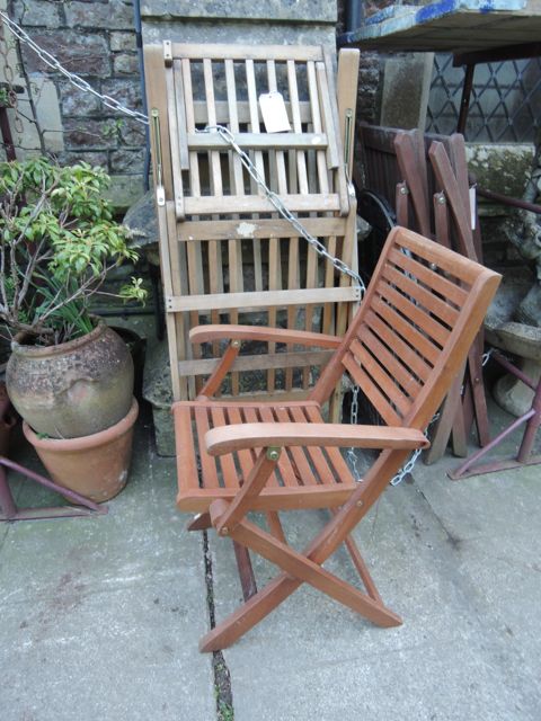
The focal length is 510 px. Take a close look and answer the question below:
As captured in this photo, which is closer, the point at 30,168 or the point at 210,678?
the point at 210,678

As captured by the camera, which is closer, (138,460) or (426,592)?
(426,592)

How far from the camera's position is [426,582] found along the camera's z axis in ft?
6.51

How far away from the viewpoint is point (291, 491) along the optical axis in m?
1.55

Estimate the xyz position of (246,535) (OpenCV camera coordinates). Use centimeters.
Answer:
(-7, 52, 151)

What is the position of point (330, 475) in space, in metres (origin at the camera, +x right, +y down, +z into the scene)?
(0.20, 0.39, 1.71)

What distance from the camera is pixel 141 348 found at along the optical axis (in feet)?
9.39

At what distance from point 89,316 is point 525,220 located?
214cm

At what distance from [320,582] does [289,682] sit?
0.32 m

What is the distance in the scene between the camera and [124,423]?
7.46 feet

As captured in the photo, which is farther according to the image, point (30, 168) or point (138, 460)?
point (138, 460)

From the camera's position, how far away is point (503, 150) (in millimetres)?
3342

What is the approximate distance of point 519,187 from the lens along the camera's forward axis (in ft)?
10.9

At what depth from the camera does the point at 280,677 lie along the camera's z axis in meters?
1.66

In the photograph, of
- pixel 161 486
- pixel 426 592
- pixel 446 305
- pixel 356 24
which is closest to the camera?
pixel 446 305

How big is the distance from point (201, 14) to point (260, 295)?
1.18 m

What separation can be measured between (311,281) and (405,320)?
576 mm

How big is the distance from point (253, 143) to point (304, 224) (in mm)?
370

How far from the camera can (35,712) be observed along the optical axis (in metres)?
1.55

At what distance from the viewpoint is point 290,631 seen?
1.80 meters

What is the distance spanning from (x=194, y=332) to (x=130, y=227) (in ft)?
2.32

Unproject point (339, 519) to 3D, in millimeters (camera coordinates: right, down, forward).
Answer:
(216, 498, 1593)

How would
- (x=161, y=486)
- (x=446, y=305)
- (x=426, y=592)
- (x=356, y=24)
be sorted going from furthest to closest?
(x=356, y=24), (x=161, y=486), (x=426, y=592), (x=446, y=305)
